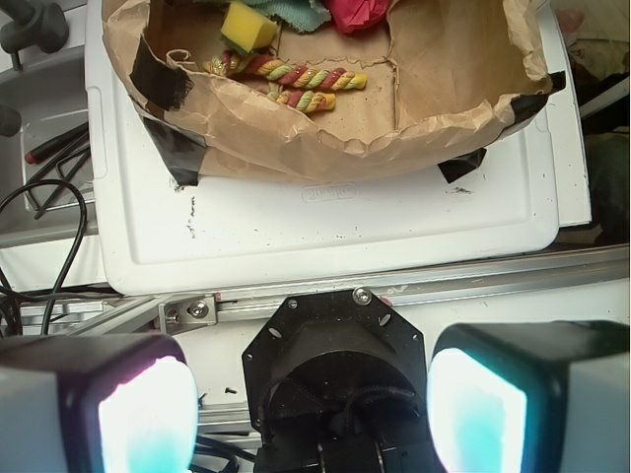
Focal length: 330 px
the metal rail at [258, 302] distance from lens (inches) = 11.3
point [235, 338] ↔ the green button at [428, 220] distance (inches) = No green button in this image
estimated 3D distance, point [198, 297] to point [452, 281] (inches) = 8.6
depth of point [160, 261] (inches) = 11.5
